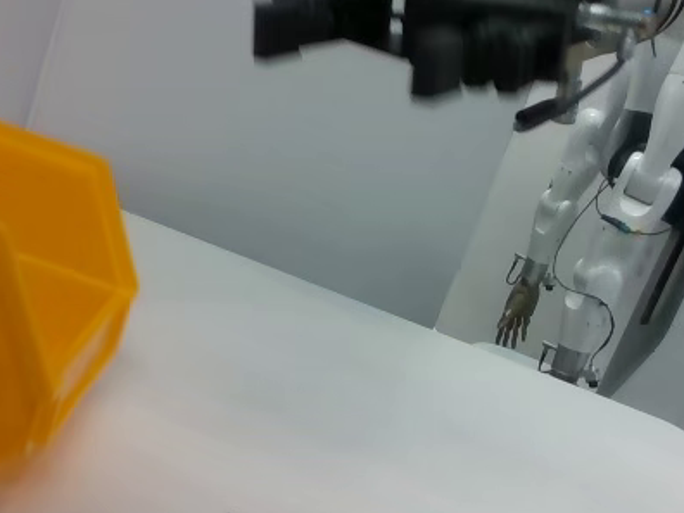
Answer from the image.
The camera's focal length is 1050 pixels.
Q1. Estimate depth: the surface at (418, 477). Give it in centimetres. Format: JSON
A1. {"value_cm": 59}

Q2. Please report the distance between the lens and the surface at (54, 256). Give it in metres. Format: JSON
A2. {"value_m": 0.53}

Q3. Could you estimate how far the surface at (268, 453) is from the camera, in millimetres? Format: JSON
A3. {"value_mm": 553}

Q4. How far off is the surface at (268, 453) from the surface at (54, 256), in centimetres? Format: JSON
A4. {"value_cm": 15}

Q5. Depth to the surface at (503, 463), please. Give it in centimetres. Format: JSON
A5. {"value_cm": 64}

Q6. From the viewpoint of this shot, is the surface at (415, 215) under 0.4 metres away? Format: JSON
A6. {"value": false}

